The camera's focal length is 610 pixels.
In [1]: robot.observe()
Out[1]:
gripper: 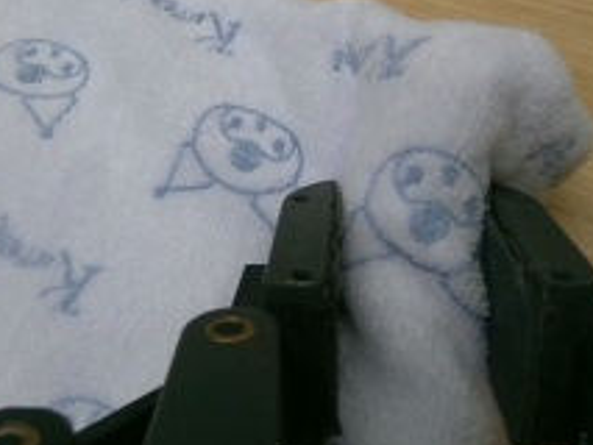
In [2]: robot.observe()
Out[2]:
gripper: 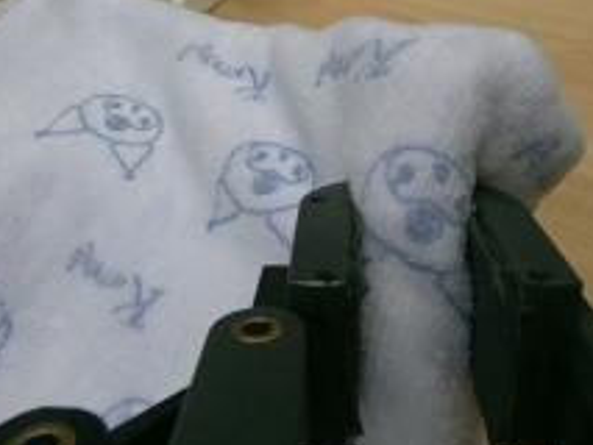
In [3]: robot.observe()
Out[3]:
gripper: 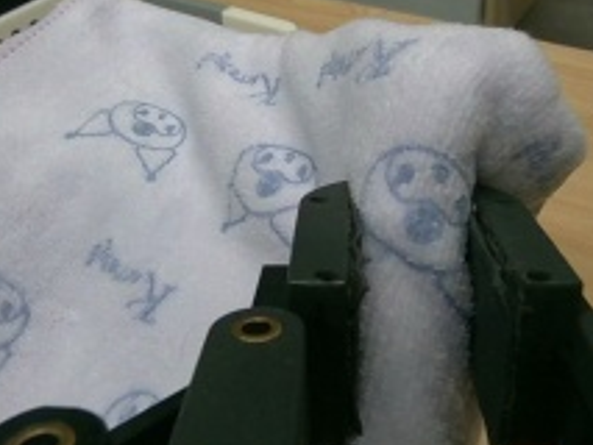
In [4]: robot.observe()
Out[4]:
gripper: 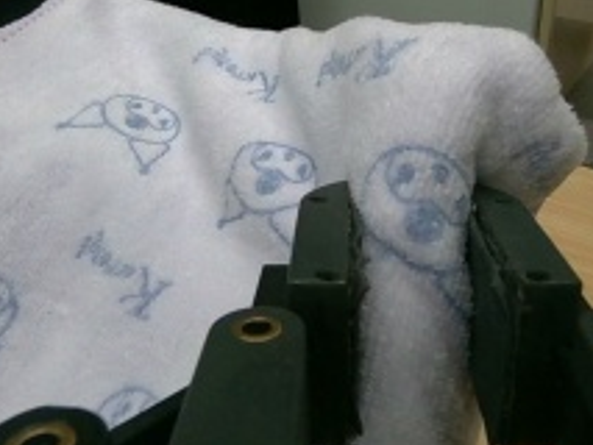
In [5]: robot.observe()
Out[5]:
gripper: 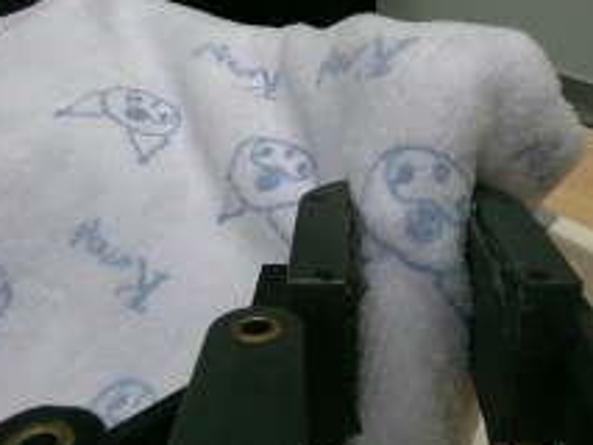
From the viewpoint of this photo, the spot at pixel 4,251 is 13.2 cm away.
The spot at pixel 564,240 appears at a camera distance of 22.7 cm.
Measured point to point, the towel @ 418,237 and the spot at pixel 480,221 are 1.0 cm apart.
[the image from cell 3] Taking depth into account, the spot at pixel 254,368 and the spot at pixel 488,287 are 3.4 cm apart.
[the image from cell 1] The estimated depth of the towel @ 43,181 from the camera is 10.1 cm.
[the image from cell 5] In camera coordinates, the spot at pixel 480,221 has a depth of 9.1 cm.
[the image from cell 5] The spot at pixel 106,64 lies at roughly 16.2 cm from the camera.
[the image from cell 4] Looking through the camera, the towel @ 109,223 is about 13.4 cm away.
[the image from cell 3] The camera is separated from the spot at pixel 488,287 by 7.9 cm.
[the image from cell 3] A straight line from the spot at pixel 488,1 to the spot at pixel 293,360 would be 153.2 cm long.
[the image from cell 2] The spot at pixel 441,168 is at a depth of 8.6 cm.
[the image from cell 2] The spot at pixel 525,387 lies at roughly 7.3 cm from the camera.
